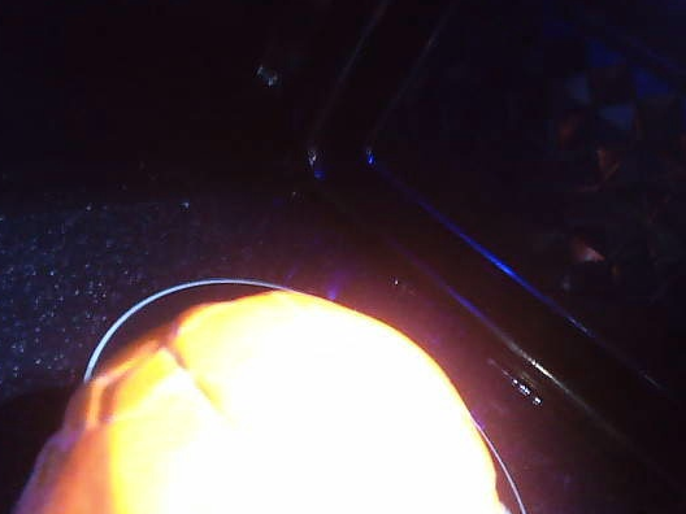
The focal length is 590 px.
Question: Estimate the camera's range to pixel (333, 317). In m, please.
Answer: 0.090

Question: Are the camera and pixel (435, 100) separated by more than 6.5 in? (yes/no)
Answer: yes

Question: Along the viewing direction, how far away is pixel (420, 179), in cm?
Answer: 34.4

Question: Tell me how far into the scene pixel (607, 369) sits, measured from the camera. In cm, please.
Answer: 31.3

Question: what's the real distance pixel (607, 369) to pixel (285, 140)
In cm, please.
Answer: 21.6

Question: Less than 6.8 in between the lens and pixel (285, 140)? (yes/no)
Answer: no

